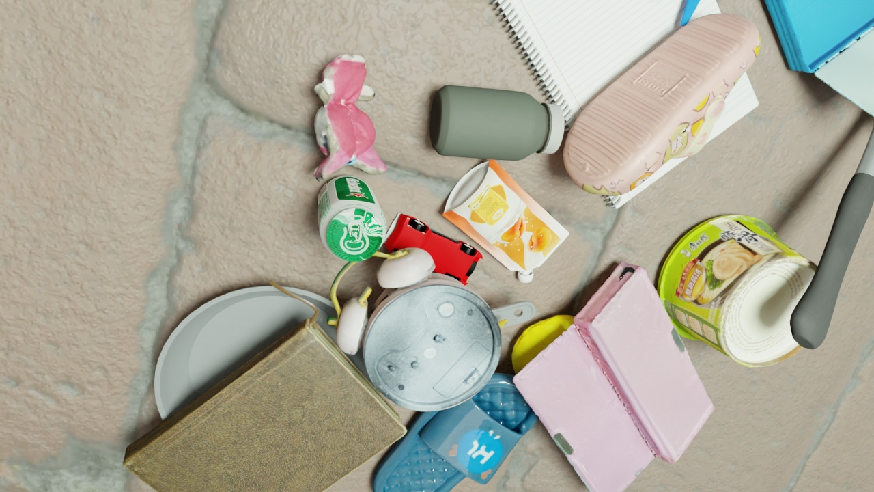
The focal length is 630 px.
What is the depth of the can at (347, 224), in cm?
52.3
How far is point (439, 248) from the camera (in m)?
0.58
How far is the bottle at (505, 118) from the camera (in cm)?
54.3
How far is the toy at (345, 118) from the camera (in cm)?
52.6
